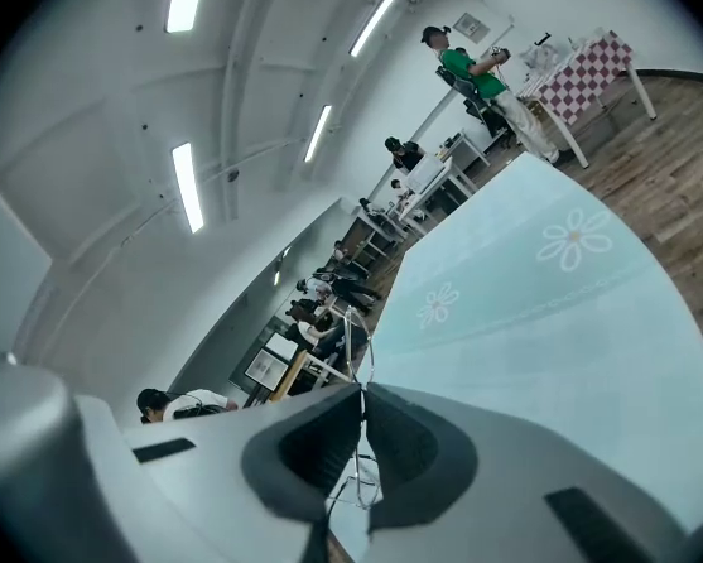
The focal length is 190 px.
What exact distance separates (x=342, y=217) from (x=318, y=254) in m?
1.309

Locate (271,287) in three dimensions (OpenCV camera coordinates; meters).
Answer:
(-2.056, 0.133, 4.758)

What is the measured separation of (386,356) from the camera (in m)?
0.552

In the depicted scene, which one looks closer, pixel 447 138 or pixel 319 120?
pixel 319 120

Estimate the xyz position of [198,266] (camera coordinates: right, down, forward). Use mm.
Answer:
(-2630, -278, 2824)

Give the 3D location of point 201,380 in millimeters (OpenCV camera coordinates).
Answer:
(-3379, 2140, 3329)

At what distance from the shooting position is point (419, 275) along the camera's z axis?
28.27 inches

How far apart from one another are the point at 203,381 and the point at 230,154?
449.6 centimetres

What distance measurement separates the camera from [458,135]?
2631 millimetres

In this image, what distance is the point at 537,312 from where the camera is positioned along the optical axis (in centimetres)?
21.8

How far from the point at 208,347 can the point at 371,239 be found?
16.609 ft

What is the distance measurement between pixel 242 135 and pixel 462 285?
3621mm

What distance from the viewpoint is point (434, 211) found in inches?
143.84

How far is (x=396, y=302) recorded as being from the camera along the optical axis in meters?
0.751

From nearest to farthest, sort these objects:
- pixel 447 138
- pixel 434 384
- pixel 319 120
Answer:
pixel 434 384 < pixel 319 120 < pixel 447 138

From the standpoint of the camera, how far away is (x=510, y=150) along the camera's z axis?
2056 millimetres

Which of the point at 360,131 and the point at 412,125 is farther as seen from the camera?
the point at 360,131

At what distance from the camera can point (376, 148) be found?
3.858m

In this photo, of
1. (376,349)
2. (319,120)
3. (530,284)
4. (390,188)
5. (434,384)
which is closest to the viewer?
(530,284)

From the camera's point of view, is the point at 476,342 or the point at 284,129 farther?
the point at 284,129

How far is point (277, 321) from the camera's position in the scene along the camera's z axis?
4.550m

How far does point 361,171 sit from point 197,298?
14.529ft

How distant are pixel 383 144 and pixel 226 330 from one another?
5.554 m
